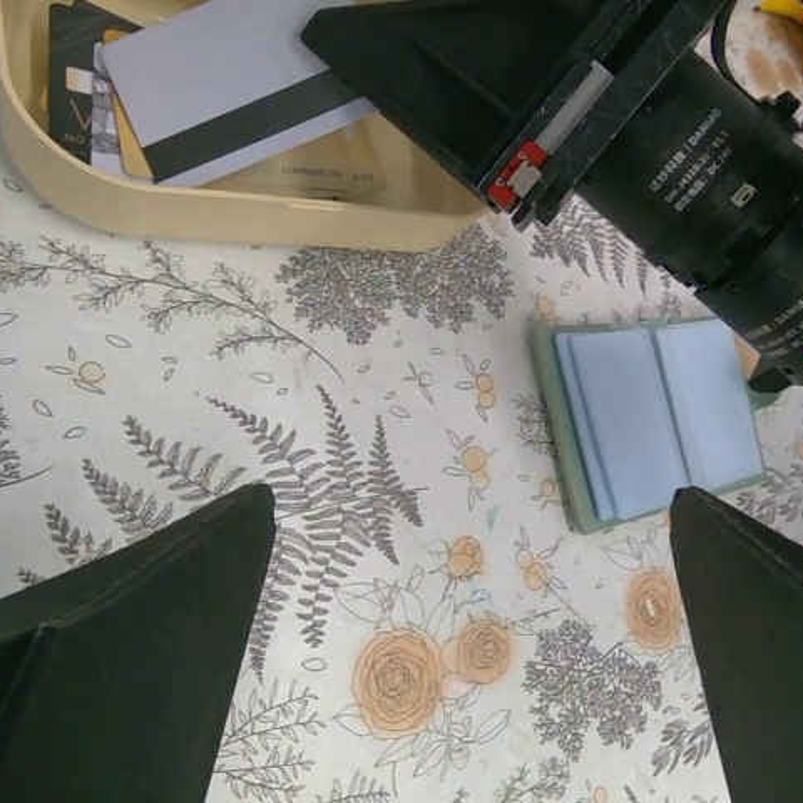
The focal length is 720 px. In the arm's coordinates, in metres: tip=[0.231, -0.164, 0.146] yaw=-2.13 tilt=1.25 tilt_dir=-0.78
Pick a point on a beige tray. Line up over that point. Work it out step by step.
Beige tray: at (404, 218)
Going straight down, the gripper lands at: (265, 557)
Error right in the image ~ 0.029 m
Error up in the image ~ 0.128 m
Image right, in the arm's axes = (cos(yaw), sin(yaw)) = (cos(-2.13), sin(-2.13)) = (-0.531, -0.848)
Image up, in the arm's axes = (-sin(yaw), cos(yaw)) = (0.848, -0.531)
Move = error right * image right + error up * image up = 0.029 * (-0.531, -0.848) + 0.128 * (0.848, -0.531) = (0.093, -0.093) m
New position = tip + move = (0.231, -0.164) + (0.093, -0.093) = (0.324, -0.257) m
Length of the move = sqrt(0.093**2 + (-0.093)**2) = 0.132 m
Lined up to begin with (within 0.02 m)? 0.132 >= 0.02, so no
